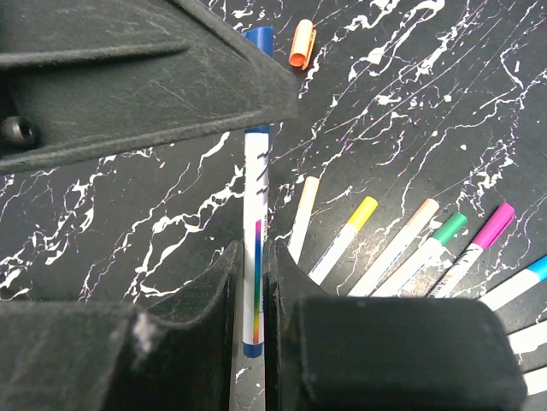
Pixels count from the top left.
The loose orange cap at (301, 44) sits 32 cm from the camera.
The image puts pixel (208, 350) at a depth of 5 cm.
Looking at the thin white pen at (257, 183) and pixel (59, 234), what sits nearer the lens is the thin white pen at (257, 183).
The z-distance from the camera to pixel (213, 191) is 33 cm.
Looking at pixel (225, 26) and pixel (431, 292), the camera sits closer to pixel (225, 26).
